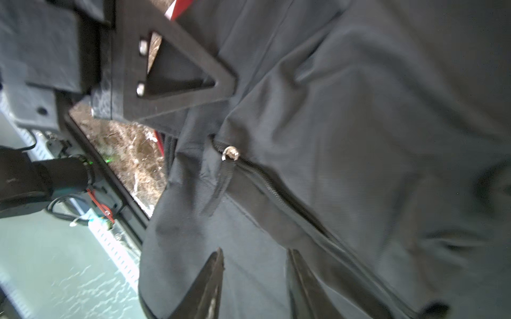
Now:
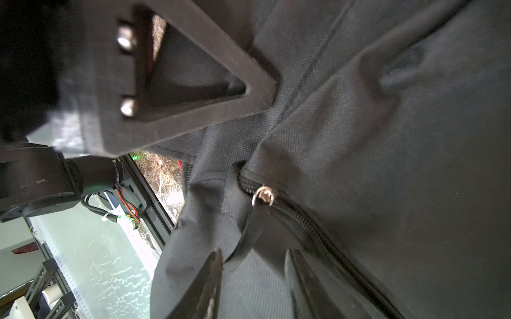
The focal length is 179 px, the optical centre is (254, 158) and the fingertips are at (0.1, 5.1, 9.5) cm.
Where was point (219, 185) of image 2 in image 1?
[198, 154]
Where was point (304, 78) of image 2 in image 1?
[253, 76]
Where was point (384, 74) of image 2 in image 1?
[297, 73]
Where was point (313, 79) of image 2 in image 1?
[258, 77]
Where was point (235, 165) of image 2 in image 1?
[210, 135]
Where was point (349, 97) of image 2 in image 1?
[278, 88]
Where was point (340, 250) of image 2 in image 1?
[284, 190]
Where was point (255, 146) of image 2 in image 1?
[223, 120]
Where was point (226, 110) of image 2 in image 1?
[203, 96]
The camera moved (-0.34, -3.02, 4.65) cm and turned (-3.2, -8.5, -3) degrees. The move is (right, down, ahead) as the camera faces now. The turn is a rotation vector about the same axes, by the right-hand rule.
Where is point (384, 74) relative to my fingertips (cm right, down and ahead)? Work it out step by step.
Same point in image 1: (297, 73)
Lens distortion: small
Corrected for the turn = (297, 73) rotated by (3.2, 8.5, 3) degrees = (333, 59)
Shift in x = 333 - 384 = -51 px
Pixels from centre = 333 - 254 = 79 px
Depth = (focal length * move right - pixels from centre * move ahead) / shift = (179 * (-0.34) - 79 * 4.65) / (-51) = (-60.86 - 367.35) / (-51) = -428.21 / (-51) = 8.4 cm
Right of the camera ~ 6.1 cm
Down from the camera ~ -3.7 cm
From the fingertips = (right, down, depth) - fingertips = (6.1, -3.7, 8.4) - (0.1, 5.1, 9.5) = (6.0, -8.8, -1.1) cm
Would the fingertips close on that exact spot? no
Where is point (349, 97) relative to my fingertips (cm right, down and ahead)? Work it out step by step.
Same point in image 1: (278, 88)
Lens distortion: small
Corrected for the turn = (278, 88) rotated by (3.2, 8.5, 3) degrees = (311, 76)
Shift in x = 311 - 349 = -38 px
Pixels from centre = 311 - 254 = 57 px
Depth = (focal length * move right - pixels from centre * move ahead) / shift = (179 * (-0.34) - 57 * 4.65) / (-38) = (-60.86 - 265.05) / (-38) = -325.91 / (-38) = 8.6 cm
Right of the camera ~ 4.6 cm
Down from the camera ~ -2.7 cm
From the fingertips = (right, down, depth) - fingertips = (4.6, -2.7, 8.6) - (0.1, 5.1, 9.5) = (4.5, -7.8, -0.9) cm
Would the fingertips close on that exact spot? no
